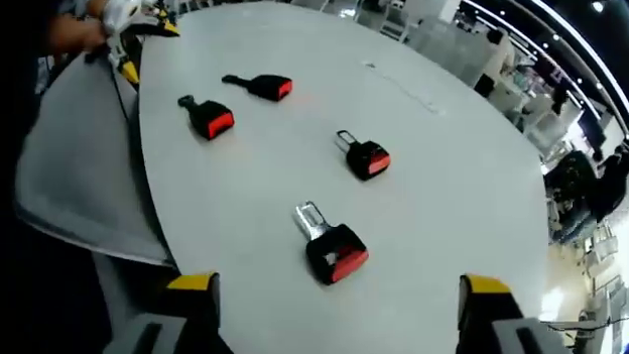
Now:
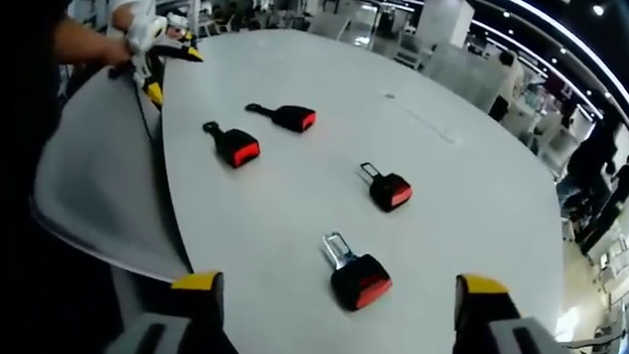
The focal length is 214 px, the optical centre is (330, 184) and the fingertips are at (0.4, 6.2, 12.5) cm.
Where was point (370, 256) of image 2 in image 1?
[345, 226]
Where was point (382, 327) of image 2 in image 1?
[360, 301]
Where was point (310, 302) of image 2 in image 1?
[285, 275]
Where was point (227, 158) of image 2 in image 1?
[201, 131]
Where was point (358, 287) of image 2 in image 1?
[334, 259]
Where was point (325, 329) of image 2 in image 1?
[301, 305]
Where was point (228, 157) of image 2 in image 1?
[202, 130]
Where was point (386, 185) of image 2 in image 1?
[364, 155]
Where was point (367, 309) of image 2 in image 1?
[343, 281]
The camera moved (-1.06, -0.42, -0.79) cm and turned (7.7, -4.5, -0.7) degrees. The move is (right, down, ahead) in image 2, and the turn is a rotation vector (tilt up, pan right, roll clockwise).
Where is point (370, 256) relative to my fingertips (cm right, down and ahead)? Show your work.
In image 1: (345, 226)
Lens distortion: small
With the camera's turn undone = (345, 226) rotated by (-7.7, 4.5, 0.7) degrees = (362, 258)
Parallax in x = 362 - 370 = -8 px, too small to triangulate
Depth by eye: about 21.1 cm
Right of the camera: about 4.2 cm
Down from the camera: about 7.6 cm
Offset = (right, down, depth) - fingertips = (4.2, 7.6, 21.1) - (0.4, 6.2, 12.5) = (3.8, 1.4, 8.6) cm
Between the fingers? no
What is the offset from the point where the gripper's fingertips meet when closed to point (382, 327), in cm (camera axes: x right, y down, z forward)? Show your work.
In image 1: (360, 301)
Lens distortion: too large to triangulate
Depth by eye: about 17.6 cm
Right of the camera: about 5.3 cm
Down from the camera: about 14.5 cm
Offset = (right, down, depth) - fingertips = (5.3, 14.5, 17.6) - (0.4, 6.2, 12.5) = (4.9, 8.3, 5.1) cm
Between the fingers? no
